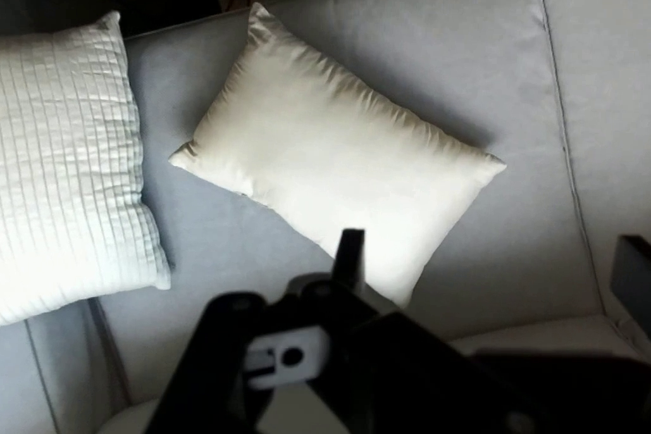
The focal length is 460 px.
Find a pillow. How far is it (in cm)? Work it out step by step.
Position in the image: (340, 136)
Opposite edges: (222, 88), (447, 233)
Apparent span = √((447 − 222)² + (233 − 88)²) = 268 px
Actual span ≈ 38.0 cm
Distance = focal length × actual span / apparent span = 460 × 38.0 / 268 = 65.2 cm
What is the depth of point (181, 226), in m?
0.78
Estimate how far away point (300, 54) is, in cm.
64.1
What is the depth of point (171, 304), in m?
0.80
